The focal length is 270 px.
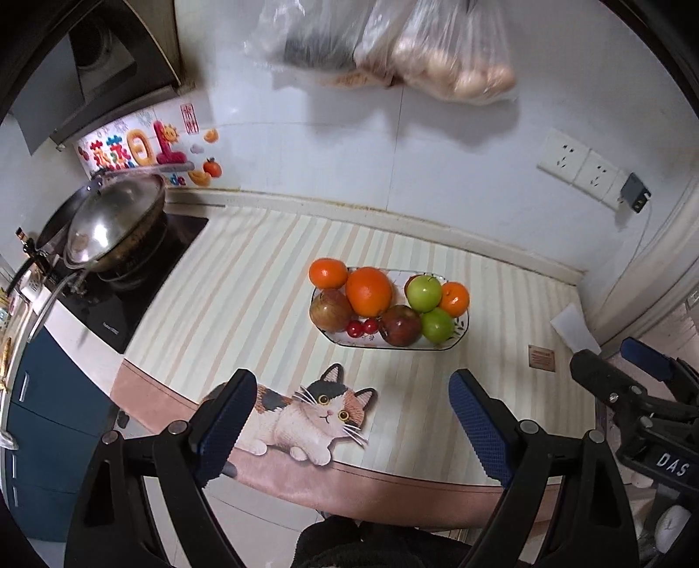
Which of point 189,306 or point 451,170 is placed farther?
point 189,306

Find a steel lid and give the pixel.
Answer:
(109, 227)

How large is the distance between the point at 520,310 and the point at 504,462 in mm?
533

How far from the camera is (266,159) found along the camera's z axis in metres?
0.517

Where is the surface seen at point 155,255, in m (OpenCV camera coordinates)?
(-0.467, -0.097, 0.511)

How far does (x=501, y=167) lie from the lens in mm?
398

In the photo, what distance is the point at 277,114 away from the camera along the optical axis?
0.419m

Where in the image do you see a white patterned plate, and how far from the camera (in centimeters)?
[455, 339], 42.5 centimeters

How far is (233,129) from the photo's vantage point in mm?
458

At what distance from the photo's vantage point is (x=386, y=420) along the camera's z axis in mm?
374

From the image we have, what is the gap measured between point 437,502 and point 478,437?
0.343m

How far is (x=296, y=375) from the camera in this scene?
0.410m

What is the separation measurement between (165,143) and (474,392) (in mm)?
811

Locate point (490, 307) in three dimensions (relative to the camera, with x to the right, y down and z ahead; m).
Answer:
(0.282, 0.023, 0.492)

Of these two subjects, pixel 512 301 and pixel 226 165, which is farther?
pixel 226 165

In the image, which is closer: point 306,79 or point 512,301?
point 306,79

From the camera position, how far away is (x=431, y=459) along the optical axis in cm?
33.8

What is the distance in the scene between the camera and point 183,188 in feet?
2.074

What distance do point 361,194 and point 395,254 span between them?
0.149 metres
